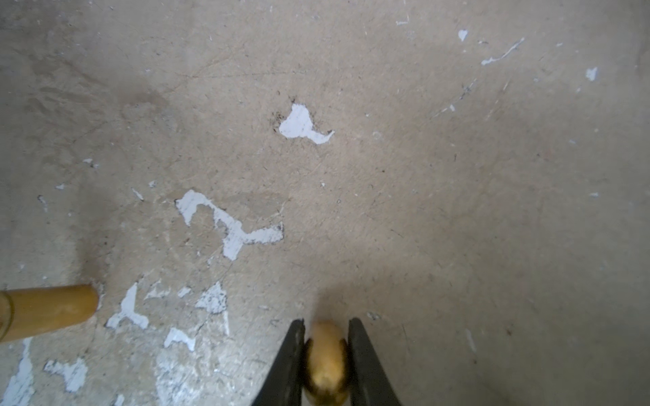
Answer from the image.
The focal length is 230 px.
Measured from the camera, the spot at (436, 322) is 0.105 meters away.
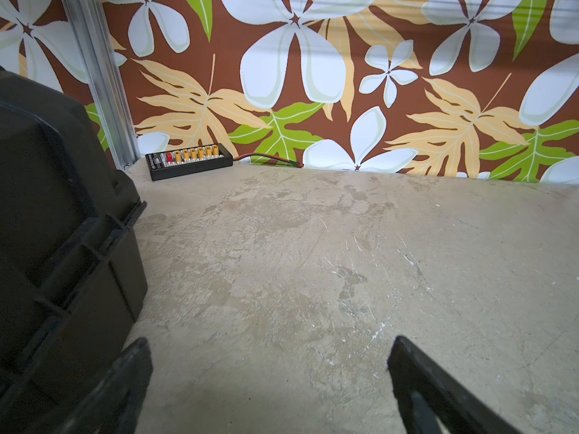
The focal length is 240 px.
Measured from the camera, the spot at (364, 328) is 0.230 meters away.
